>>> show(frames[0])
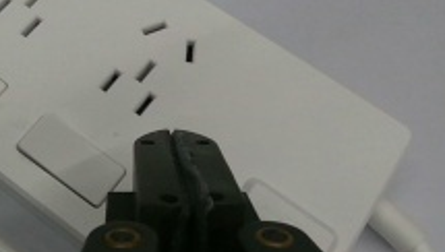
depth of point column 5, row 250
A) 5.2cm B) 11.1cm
B
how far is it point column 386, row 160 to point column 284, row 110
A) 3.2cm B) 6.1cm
A
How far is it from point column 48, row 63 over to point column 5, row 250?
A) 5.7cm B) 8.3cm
A
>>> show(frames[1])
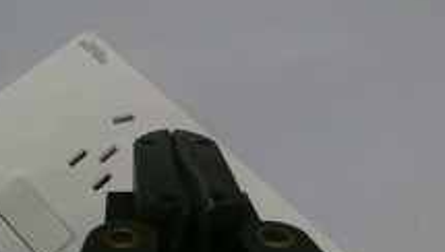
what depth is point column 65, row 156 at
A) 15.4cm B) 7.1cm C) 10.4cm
A
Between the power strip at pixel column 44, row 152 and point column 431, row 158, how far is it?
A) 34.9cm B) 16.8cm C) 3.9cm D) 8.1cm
B
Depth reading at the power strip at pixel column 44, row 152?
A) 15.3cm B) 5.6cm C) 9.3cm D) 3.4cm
A
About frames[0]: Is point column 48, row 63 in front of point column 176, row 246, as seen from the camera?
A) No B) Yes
A
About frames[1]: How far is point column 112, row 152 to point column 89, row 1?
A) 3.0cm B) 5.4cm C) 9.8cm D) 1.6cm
C
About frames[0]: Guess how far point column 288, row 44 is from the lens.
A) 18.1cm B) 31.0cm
A
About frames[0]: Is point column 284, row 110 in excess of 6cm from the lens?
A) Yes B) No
A
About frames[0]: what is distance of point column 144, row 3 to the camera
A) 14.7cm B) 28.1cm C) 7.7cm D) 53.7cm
A
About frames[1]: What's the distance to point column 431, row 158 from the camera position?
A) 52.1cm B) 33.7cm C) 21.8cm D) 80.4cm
C
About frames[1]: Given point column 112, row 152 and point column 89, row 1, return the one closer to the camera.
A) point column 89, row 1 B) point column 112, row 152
B
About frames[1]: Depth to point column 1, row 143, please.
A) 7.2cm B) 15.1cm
B
